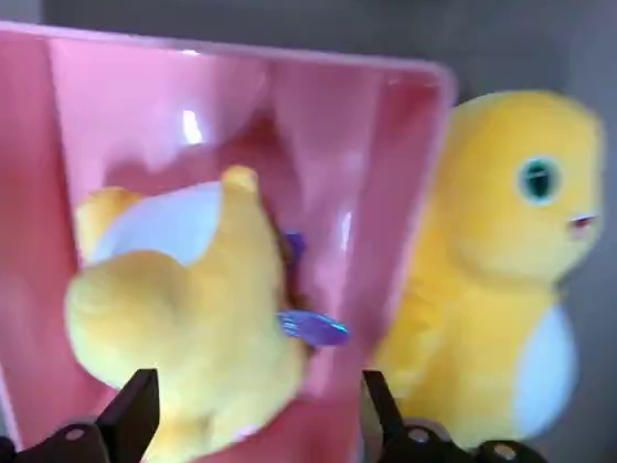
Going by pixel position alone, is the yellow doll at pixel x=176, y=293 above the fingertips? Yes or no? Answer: Yes
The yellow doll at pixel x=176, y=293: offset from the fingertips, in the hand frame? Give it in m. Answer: 0.048 left, 0.018 up and 0.062 forward
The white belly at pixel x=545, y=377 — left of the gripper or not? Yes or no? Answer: No
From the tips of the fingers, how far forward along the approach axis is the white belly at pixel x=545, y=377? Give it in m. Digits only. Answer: 0.089
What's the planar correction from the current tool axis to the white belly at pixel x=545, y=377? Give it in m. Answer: 0.158 right and 0.037 down
